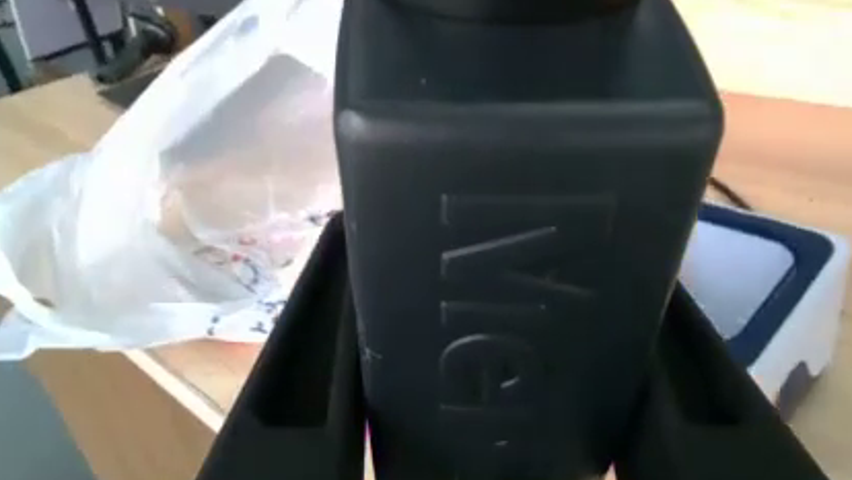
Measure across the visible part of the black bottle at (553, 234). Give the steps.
Real size ≈ 3.1 cm
Edge pixels: (348, 234), (688, 234)
Apparent size = 688 − 348 = 340 px
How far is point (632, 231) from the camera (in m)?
0.061
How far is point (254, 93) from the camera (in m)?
0.533
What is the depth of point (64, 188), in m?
0.439
